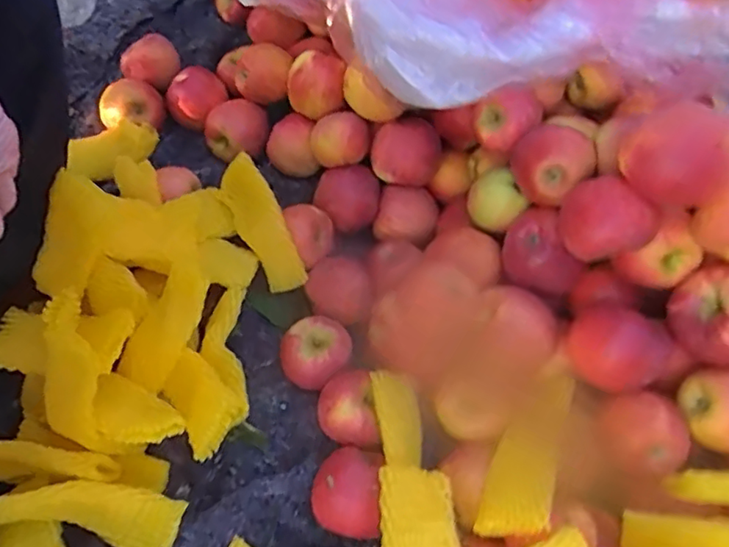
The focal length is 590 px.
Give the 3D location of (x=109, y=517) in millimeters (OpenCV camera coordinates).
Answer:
(-223, 213, 511)

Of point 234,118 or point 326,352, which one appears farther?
point 234,118

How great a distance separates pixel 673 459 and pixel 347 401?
0.283 meters

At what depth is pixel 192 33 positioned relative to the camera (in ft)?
2.772

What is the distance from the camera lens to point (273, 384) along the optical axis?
626 millimetres

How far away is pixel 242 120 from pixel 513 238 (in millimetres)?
378

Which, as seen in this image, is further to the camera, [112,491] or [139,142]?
[139,142]

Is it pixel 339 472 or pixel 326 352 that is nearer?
pixel 339 472

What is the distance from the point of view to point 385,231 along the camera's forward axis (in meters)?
0.698

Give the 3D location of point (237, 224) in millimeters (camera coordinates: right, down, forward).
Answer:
(-141, -54, 652)

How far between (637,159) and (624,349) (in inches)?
6.49

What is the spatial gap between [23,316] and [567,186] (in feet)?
1.892

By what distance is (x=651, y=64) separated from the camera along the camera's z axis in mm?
558

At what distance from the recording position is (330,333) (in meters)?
0.613

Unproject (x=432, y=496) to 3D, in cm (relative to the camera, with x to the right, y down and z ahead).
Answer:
(5.5, 18.2, 48.0)

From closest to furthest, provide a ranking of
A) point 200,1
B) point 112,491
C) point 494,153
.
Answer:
1. point 112,491
2. point 494,153
3. point 200,1

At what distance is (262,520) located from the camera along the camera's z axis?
1.783 feet

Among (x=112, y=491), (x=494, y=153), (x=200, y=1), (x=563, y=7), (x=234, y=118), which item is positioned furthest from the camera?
(x=200, y=1)

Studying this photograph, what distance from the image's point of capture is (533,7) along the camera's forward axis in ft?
1.931

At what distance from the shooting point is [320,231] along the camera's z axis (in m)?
0.675

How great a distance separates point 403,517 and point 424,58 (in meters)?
0.416

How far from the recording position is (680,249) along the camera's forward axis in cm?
52.7

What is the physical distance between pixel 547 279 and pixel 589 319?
53 millimetres
